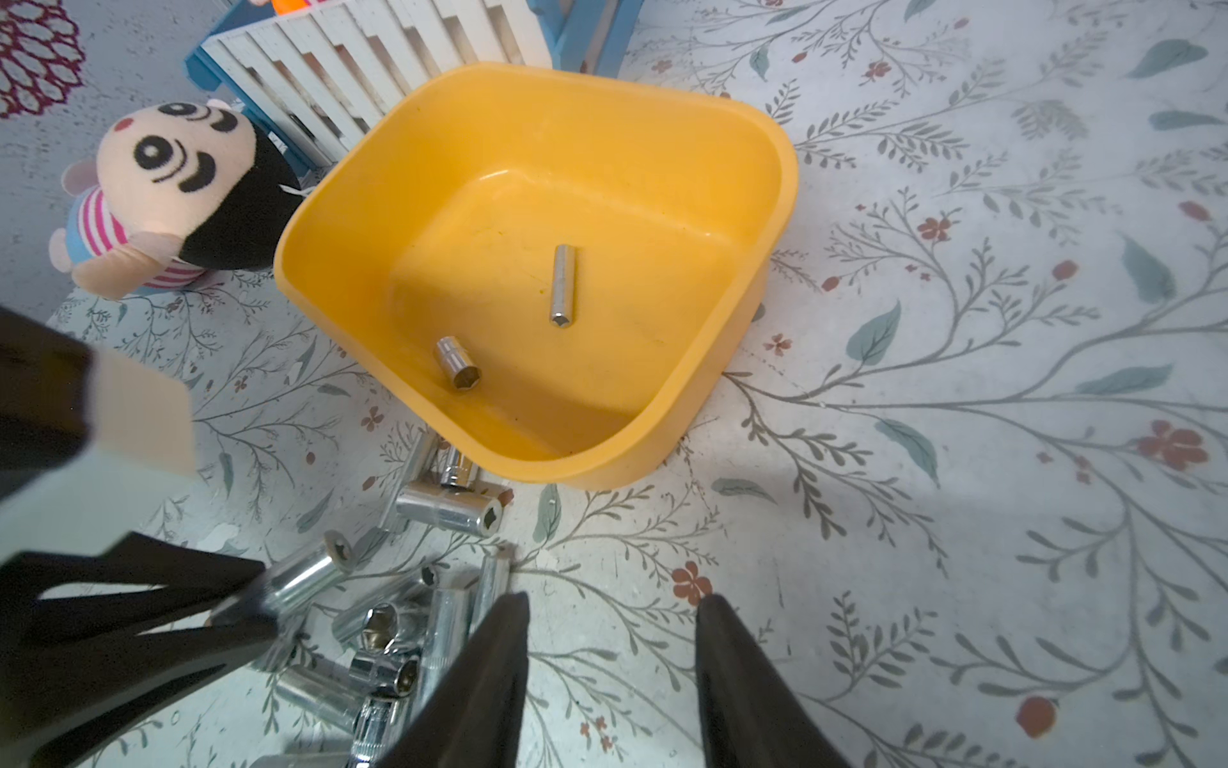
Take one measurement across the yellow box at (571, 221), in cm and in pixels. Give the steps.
Real size ≈ 16.5 cm
Opposite edges: (417, 413), (678, 91)
Size in the image = √((678 - 417)² + (413 - 91)²) = 414 px
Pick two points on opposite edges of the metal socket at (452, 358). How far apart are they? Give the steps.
Real size ≈ 3.0 cm
Opposite edges: (440, 340), (472, 387)
Size in the image = √((472 - 440)² + (387 - 340)²) = 57 px
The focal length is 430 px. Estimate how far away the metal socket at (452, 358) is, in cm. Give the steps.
Depth = focal length · real size / size in the image = 430 · 3.0 / 57 = 22.6 cm
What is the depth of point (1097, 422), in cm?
15.0
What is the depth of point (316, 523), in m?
0.23
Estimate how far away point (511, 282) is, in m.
0.26
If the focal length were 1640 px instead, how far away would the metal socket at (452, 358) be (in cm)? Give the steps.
Depth = focal length · real size / size in the image = 1640 · 3.0 / 57 = 86.3 cm
